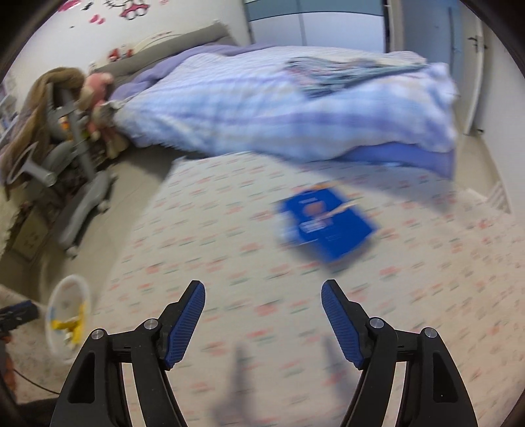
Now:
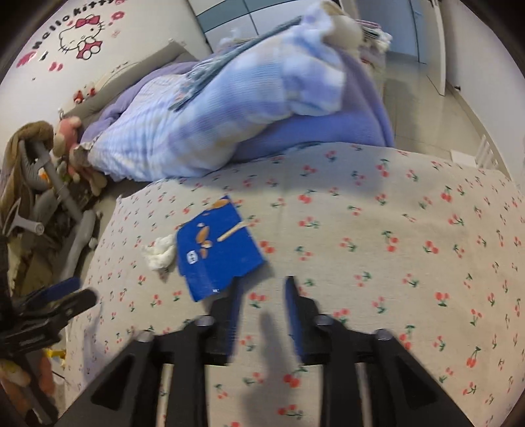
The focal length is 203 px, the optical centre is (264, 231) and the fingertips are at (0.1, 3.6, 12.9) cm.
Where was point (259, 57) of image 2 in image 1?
[409, 93]
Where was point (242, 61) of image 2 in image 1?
[396, 89]
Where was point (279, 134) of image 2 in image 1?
[388, 149]
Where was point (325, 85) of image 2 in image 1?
[445, 135]
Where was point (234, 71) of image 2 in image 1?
[390, 93]
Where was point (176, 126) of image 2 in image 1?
[314, 109]
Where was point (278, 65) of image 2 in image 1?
[421, 107]
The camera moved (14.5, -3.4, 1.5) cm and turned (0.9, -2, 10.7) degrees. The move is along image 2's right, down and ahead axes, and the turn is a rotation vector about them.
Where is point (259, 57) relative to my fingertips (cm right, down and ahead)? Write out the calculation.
In image 1: (409, 93)
Lens distortion: too large to triangulate
Depth by eye ≈ 12.8 cm
Right of the camera ≈ -0.4 cm
Down from the camera ≈ -15.1 cm
From the fingertips = (right, down, depth) - fingertips = (-0.4, -15.1, 12.8) - (0.1, 3.6, 12.9) = (-0.5, -18.7, -0.1) cm
Would closing now pinch that exact spot? no
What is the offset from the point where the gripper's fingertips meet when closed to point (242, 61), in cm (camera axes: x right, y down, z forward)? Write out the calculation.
In image 1: (396, 89)
Lens distortion: too large to triangulate
Depth by eye ≈ 13.6 cm
Right of the camera ≈ -2.0 cm
Down from the camera ≈ -15.4 cm
From the fingertips = (right, down, depth) - fingertips = (-2.0, -15.4, 13.6) - (0.1, 3.6, 12.9) = (-2.1, -19.0, 0.7) cm
Would closing now pinch that exact spot? no
